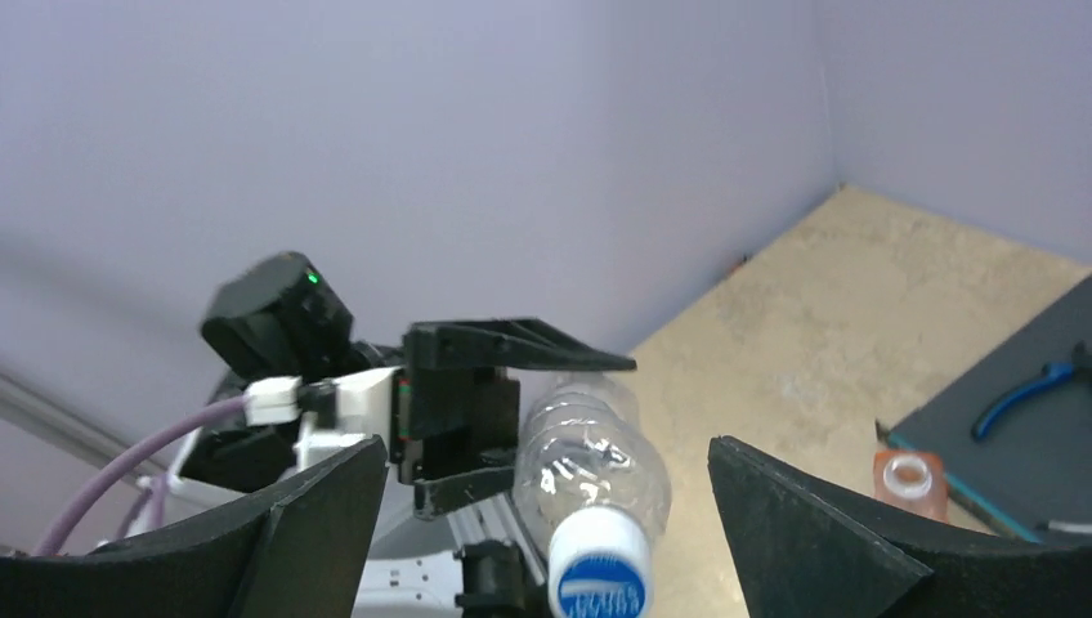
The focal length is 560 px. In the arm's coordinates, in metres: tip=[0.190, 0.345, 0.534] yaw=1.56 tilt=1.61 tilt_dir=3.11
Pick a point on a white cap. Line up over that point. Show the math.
White cap: at (600, 556)
Where the gripper would land: (602, 521)
Error right in the image ~ -0.001 m
Error up in the image ~ -0.012 m
Image right, in the arm's axes = (cos(yaw), sin(yaw)) = (cos(1.56), sin(1.56)) = (0.011, 1.000)
Image up, in the arm's axes = (-sin(yaw), cos(yaw)) = (-1.000, 0.011)
Move = error right * image right + error up * image up = -0.001 * (0.011, 1.000) + (-0.012) * (-1.000, 0.011) = (0.012, -0.001) m
Target = tip + move = (0.190, 0.345) + (0.012, -0.001) = (0.202, 0.344) m
Distance to move = sqrt(0.012**2 + (-0.001)**2) = 0.012 m
Already lined up (within 0.02 m)? 0.012 < 0.02, so yes
